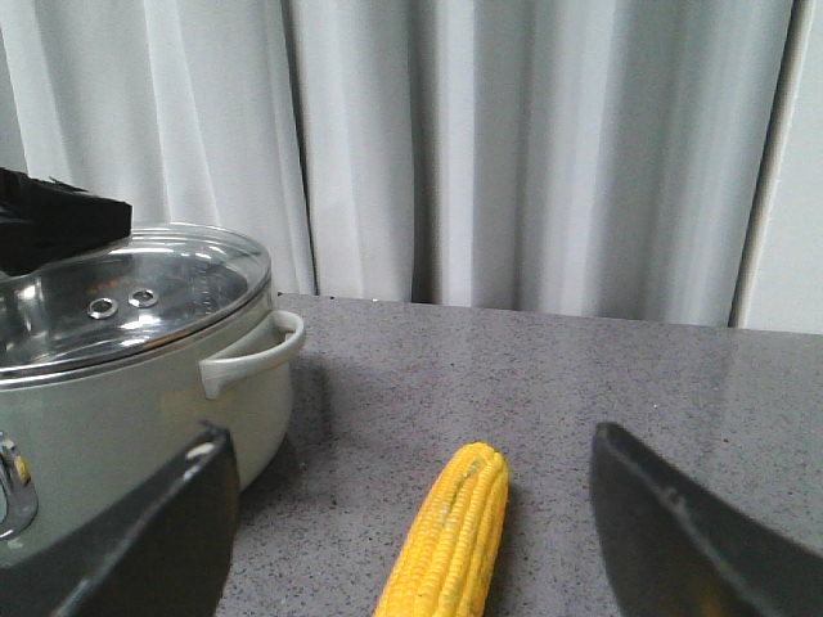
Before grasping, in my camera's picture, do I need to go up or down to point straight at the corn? Shift down.
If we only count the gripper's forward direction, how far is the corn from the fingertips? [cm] That'd be 13.7 cm.
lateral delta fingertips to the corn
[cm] Should be 1.3 cm to the right.
